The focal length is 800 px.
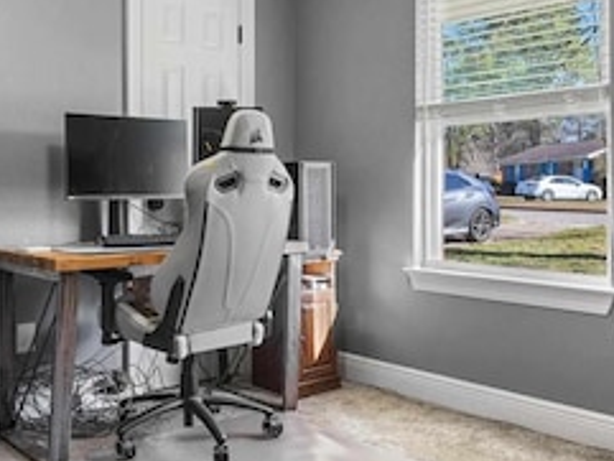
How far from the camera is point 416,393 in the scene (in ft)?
12.6

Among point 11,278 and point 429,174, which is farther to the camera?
point 429,174

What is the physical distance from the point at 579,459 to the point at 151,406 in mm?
1666

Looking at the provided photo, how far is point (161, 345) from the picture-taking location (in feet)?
9.04

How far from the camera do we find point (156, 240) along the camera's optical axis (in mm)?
3280

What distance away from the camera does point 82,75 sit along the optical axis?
3.49 meters

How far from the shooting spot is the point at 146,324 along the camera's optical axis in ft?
9.29

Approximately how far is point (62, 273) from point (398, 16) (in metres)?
2.10

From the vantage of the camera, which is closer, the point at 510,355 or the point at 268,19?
the point at 510,355

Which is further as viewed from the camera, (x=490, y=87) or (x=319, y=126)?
(x=319, y=126)

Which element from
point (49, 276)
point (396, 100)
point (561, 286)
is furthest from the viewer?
point (396, 100)

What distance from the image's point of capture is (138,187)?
11.1ft

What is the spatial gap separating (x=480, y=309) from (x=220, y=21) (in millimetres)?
1885

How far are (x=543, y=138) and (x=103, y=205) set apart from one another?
1.89 metres

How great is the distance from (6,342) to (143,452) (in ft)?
2.50

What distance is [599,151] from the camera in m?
3.29

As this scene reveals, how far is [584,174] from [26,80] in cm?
233

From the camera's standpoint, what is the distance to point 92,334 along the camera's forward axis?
3.52m

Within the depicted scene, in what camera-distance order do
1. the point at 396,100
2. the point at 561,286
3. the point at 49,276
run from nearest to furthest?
1. the point at 49,276
2. the point at 561,286
3. the point at 396,100

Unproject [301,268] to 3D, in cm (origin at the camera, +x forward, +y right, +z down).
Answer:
(366, -4, 17)

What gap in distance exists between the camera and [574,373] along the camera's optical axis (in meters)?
3.30

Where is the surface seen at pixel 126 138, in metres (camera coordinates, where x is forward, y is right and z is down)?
(3.34, -0.78, -0.39)

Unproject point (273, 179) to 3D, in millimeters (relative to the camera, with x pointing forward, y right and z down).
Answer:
(2819, -126, -178)
